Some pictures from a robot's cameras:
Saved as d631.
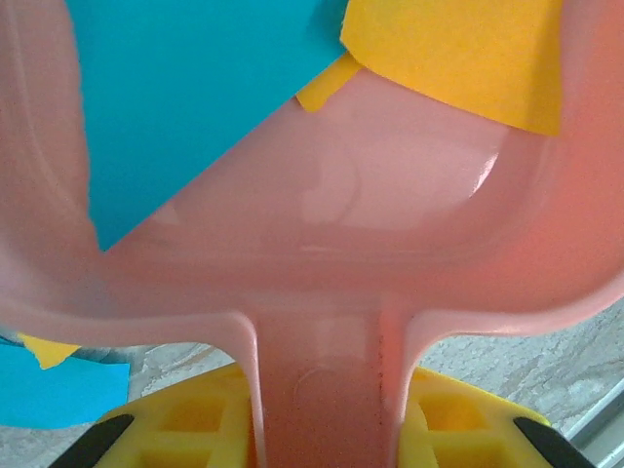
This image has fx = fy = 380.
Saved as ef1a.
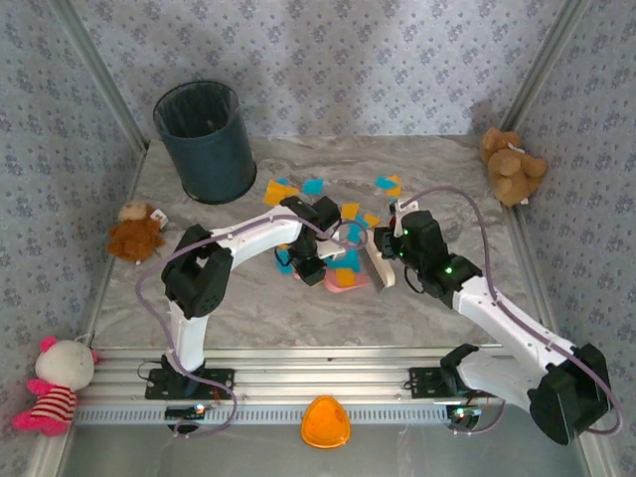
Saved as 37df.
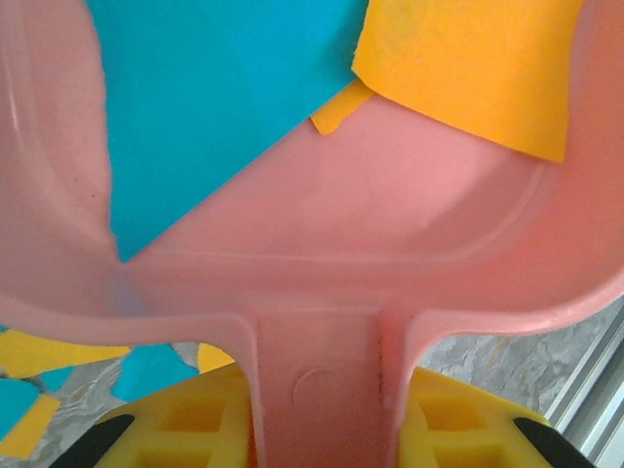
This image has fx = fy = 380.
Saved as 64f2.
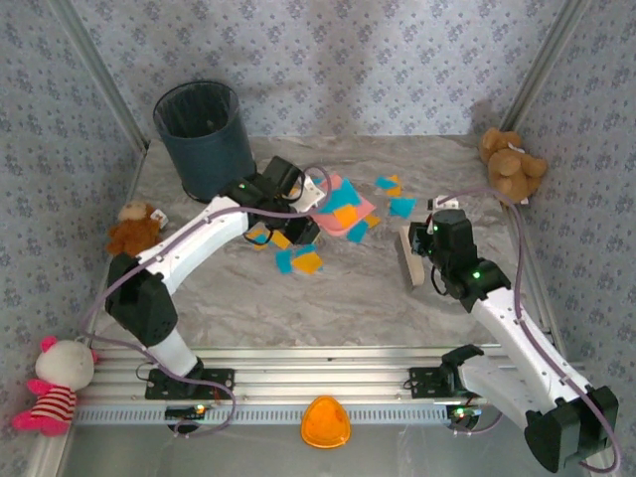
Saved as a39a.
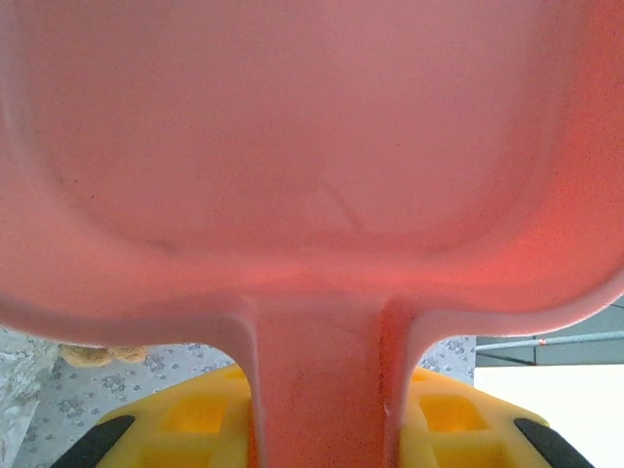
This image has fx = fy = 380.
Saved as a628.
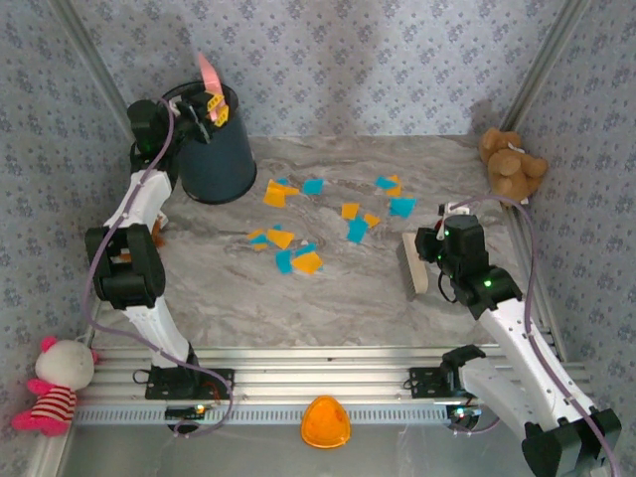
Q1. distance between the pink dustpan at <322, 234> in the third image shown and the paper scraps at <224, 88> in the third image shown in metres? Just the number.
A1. 0.040

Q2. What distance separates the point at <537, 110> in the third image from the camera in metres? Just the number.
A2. 0.091

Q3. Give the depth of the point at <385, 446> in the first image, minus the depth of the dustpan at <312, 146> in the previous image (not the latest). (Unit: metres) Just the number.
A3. -0.024

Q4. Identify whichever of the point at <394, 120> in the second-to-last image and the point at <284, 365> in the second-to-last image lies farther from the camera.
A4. point at <394, 120> in the second-to-last image

